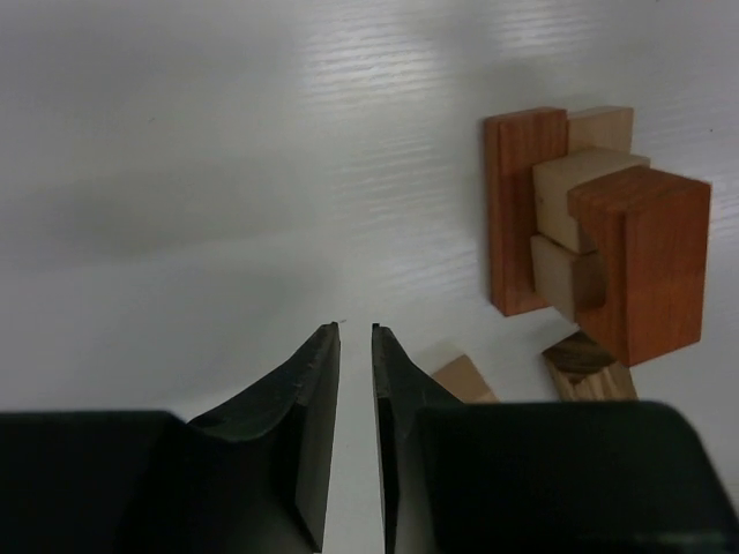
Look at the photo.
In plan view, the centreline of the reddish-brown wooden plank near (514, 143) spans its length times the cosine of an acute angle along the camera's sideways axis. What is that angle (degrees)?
82
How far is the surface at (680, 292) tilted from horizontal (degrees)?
1
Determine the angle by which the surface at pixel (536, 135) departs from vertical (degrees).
89
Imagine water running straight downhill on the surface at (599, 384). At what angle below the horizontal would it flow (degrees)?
1
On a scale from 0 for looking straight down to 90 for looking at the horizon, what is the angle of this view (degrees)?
27
